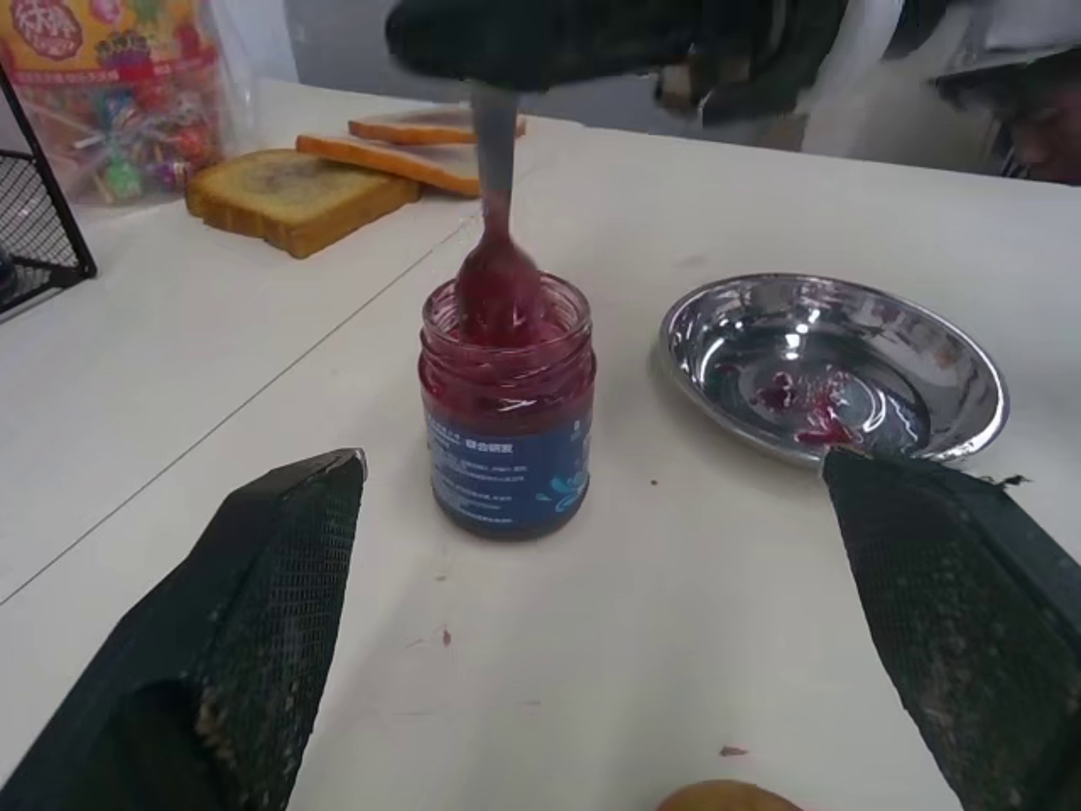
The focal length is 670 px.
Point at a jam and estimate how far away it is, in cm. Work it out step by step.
Location: (504, 389)
Edges: (422, 398), (591, 409)
Apparent size = sqrt((591 - 422)^2 + (409 - 398)^2) = 169 px
Real size ≈ 5.2 cm
Distance from the camera = focal length * real size / apparent size = 670 * 5.2 / 169 = 20.6 cm
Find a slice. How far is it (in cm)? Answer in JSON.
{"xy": [287, 198], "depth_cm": 43.6}
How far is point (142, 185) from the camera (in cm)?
47.3
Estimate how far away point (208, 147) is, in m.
0.496
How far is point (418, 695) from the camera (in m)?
0.192
